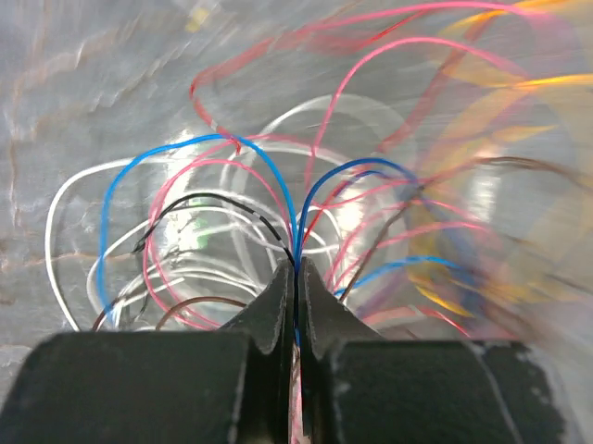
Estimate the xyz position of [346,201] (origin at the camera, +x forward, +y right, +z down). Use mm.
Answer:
(207, 25, -13)

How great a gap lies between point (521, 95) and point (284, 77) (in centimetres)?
13.8

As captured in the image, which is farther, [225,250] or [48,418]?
[225,250]

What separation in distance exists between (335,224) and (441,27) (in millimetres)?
122

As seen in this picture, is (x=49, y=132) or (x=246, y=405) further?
(x=49, y=132)

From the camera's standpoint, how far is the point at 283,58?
187 millimetres

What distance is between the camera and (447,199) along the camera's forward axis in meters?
0.215

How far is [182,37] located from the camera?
0.178 meters

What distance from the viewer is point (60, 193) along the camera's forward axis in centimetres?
18.6

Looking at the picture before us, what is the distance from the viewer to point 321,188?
0.204 meters

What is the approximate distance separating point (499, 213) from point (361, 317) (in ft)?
0.352

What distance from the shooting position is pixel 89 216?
191 millimetres

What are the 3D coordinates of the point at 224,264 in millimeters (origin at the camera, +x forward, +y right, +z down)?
(206, -44, 23)

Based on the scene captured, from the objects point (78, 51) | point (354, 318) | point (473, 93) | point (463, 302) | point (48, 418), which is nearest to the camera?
point (48, 418)

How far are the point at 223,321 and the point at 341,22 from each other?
178mm

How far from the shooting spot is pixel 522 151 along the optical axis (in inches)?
8.53

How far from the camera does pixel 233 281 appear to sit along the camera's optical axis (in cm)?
20.9
